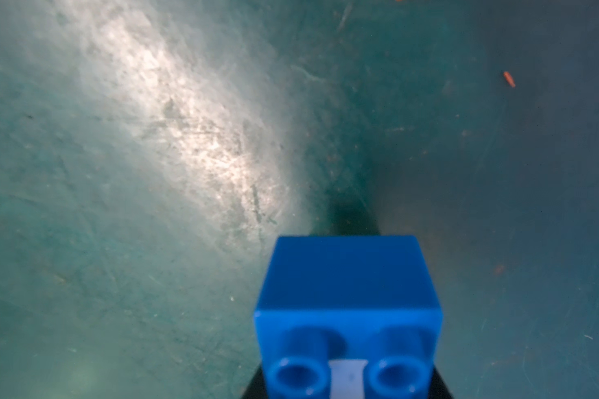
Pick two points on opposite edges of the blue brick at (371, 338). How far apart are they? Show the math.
Actual span ≈ 4.1 cm
Opposite edges: (258, 338), (437, 338)
Span in the image = 437 - 258 = 179 px
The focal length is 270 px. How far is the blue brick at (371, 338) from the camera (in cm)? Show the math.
Depth = focal length * actual span / span in the image = 270 * 4.1 / 179 = 6.2 cm
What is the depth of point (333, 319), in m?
0.061
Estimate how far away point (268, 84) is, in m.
0.083
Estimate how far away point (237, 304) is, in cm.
12.0
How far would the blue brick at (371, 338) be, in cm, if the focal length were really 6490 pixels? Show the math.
Depth = focal length * actual span / span in the image = 6490 * 4.1 / 179 = 148.7 cm
